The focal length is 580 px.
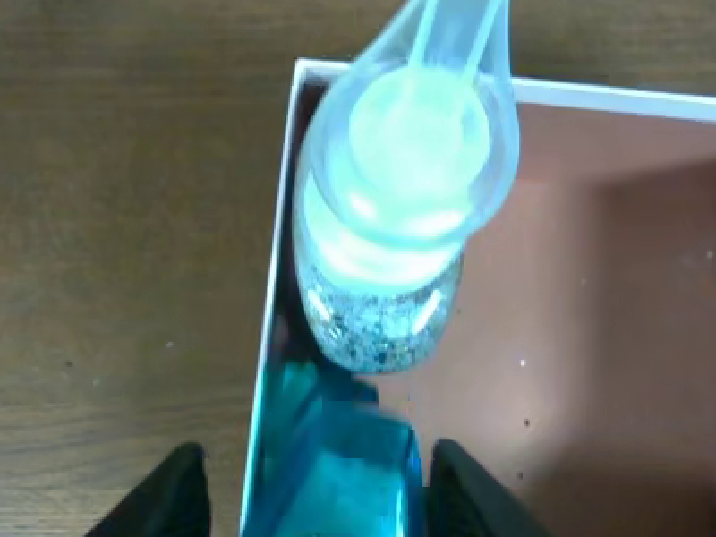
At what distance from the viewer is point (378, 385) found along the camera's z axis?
255 mm

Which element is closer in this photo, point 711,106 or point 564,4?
point 711,106

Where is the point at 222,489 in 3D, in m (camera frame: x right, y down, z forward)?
(-0.058, 0.095, 0.246)

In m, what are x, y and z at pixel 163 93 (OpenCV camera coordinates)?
(-0.092, -0.083, 0.269)

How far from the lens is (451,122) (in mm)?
96

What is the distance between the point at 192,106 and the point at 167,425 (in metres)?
0.146

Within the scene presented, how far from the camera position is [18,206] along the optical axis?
10.13 inches

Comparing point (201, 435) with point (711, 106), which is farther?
point (201, 435)

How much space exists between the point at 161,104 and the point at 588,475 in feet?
0.833

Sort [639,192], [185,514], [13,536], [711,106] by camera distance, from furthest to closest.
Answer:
[639,192]
[13,536]
[711,106]
[185,514]

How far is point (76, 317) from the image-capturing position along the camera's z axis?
25.2 centimetres

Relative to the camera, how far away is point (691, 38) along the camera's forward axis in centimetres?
28.8

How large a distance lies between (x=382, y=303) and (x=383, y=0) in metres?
0.192

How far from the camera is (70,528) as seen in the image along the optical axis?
24.0cm

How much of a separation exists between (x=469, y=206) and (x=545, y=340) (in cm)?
18.0

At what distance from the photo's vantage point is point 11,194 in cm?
25.8

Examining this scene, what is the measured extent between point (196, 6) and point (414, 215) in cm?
23.0

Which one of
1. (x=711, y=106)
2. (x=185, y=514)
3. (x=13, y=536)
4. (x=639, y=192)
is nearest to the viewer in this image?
(x=185, y=514)

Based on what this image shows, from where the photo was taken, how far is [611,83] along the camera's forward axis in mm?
283

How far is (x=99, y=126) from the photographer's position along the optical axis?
10.44 inches

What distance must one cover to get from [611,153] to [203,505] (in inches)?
8.06

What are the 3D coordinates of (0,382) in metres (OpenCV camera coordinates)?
(-0.158, 0.050, 0.246)

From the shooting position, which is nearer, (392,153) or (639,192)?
(392,153)
